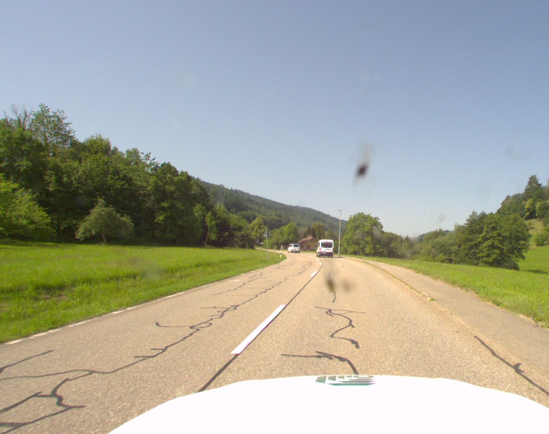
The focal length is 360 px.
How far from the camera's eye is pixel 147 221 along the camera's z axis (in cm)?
6624

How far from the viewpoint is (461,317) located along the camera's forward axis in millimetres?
6442

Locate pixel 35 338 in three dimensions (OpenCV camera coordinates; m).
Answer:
(-3.84, 2.01, 6.65)

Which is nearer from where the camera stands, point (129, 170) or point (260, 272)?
point (260, 272)

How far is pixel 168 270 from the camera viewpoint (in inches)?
626

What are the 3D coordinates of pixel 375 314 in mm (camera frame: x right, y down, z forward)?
(2128, 2021, 7105)

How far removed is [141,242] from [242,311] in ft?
196

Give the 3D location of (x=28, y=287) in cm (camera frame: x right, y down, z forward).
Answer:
(-572, 170, 975)

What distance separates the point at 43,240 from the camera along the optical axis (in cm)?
5005

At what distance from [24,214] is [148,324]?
3978cm

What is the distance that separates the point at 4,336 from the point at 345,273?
14.4 meters

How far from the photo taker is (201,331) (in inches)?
257

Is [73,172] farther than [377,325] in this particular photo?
Yes

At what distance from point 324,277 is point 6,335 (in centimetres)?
1176

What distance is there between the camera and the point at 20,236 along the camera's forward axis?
1929 inches

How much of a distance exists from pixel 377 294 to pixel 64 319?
24.5 feet

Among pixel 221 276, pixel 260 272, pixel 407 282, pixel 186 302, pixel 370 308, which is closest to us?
pixel 370 308

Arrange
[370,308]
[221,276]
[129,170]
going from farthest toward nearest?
[129,170] → [221,276] → [370,308]

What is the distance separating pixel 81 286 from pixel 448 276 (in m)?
11.9

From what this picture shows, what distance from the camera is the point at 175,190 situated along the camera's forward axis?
68.0 meters

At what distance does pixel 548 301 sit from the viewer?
722cm

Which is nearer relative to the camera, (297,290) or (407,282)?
(297,290)

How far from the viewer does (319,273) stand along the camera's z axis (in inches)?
752
